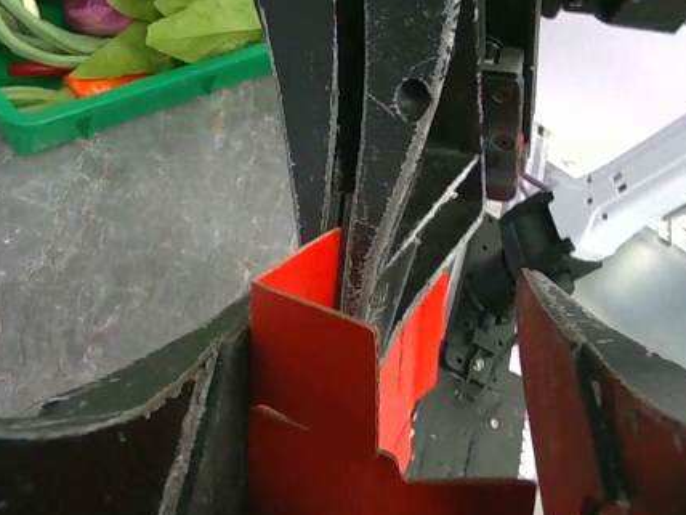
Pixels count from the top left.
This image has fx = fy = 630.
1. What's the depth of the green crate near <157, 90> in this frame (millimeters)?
Roughly 513 mm
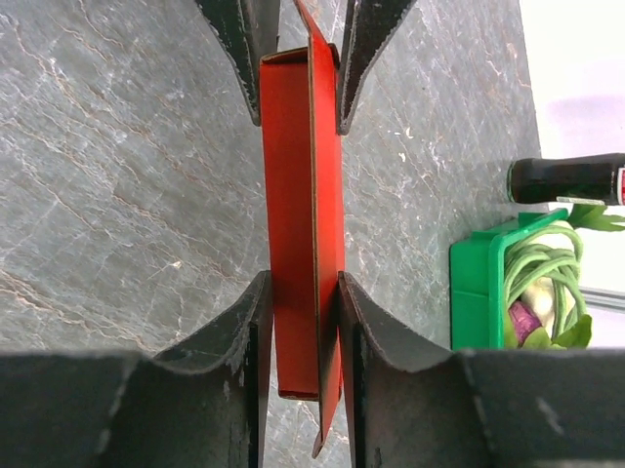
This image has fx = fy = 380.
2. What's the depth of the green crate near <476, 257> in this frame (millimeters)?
Roughly 404 mm
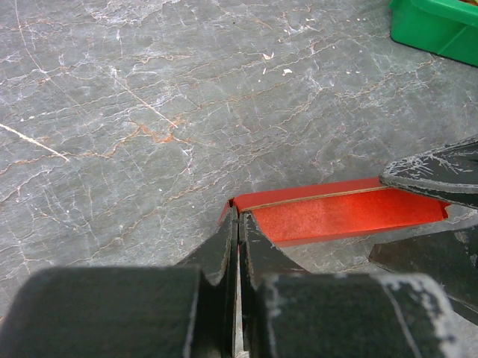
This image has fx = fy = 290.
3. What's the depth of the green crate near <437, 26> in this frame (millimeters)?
Roughly 284 mm
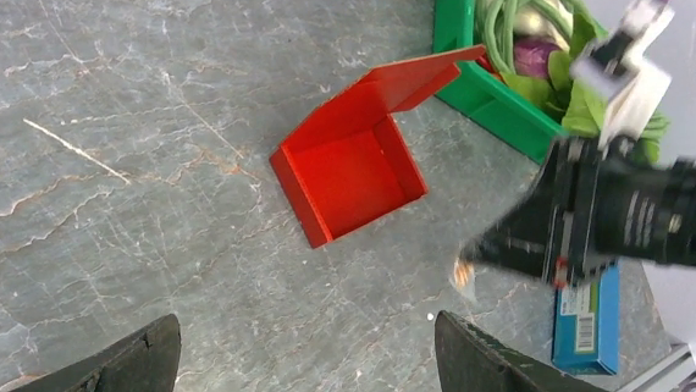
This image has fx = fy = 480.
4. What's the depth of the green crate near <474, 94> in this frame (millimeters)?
Roughly 493 mm
